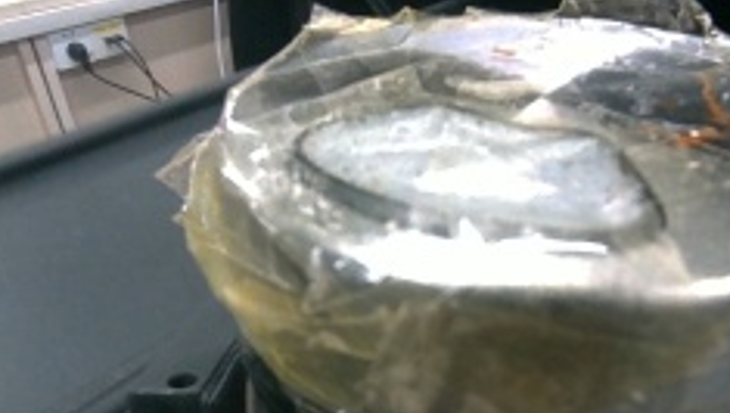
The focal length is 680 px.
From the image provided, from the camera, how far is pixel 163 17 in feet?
5.66

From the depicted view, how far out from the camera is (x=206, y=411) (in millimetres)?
75

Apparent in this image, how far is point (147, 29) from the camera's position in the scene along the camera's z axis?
1.71 m

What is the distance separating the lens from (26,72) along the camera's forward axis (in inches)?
60.71

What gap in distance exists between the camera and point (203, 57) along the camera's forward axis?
1846 mm

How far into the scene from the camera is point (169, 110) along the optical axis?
0.918 ft

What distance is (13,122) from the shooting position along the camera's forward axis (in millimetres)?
1566
